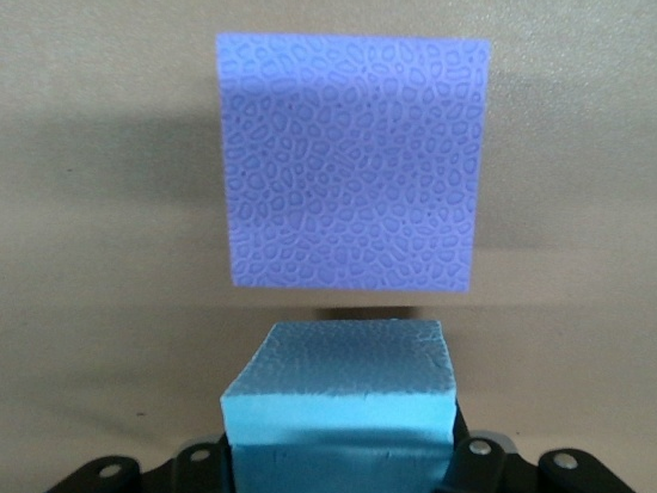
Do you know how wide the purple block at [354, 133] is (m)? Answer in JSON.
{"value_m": 0.059}
